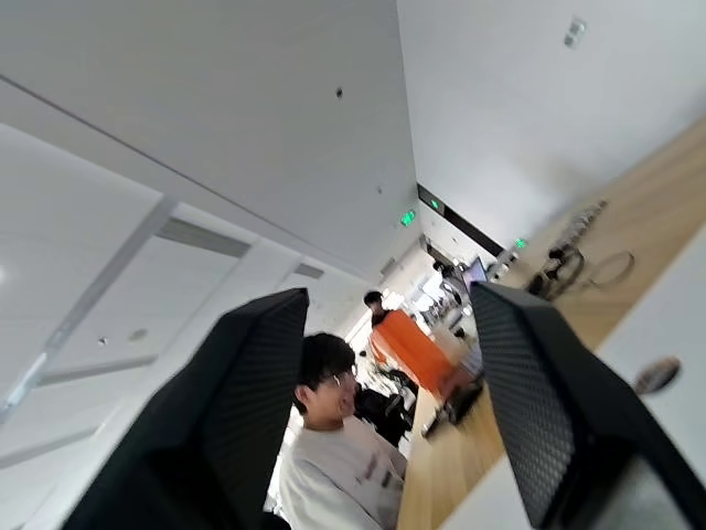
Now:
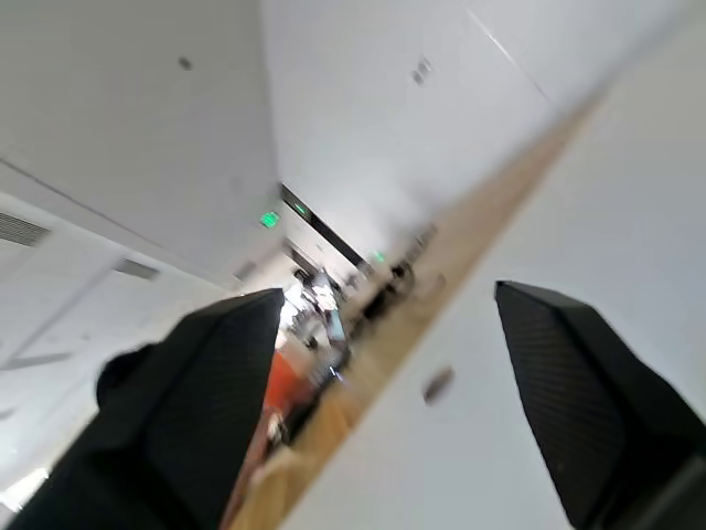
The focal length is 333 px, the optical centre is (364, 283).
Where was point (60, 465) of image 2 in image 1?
on the gripper
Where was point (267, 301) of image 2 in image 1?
on the gripper
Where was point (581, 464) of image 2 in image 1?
on the gripper
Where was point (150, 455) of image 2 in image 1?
on the gripper
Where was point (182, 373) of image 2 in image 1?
on the gripper
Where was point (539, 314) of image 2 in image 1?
on the gripper
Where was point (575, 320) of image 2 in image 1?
on the gripper
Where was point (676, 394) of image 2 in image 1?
on the gripper
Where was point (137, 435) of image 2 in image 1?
on the gripper
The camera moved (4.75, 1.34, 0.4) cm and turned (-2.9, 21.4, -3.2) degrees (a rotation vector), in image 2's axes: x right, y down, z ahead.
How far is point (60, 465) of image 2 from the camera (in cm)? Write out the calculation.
Same point in image 1: it moves with the camera, so can't triangulate
Depth ≈ 4.6 cm
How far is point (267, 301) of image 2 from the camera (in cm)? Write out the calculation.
Same point in image 1: it moves with the camera, so can't triangulate
Depth ≈ 8.9 cm
